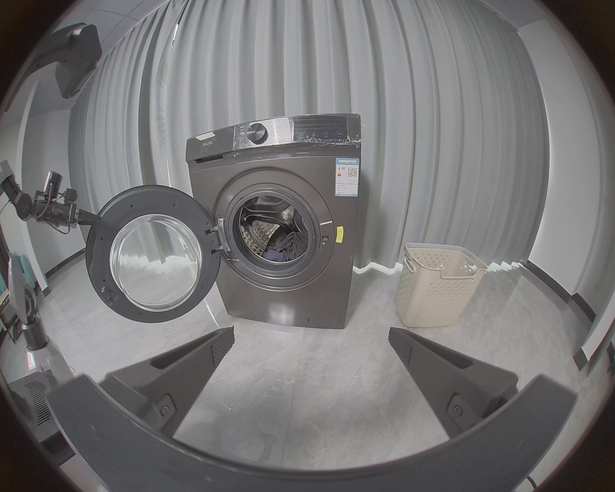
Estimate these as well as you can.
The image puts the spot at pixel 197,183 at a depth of 509 mm.
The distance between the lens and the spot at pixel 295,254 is 684 mm.
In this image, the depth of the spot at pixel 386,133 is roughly 836 mm.
